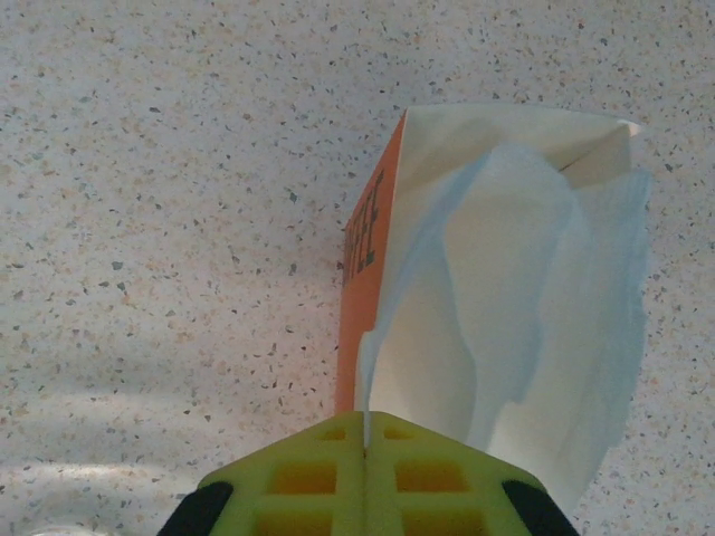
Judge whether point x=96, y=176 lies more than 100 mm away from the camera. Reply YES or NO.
YES

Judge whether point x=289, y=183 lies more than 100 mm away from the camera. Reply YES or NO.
YES

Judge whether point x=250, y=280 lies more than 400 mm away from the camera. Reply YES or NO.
NO

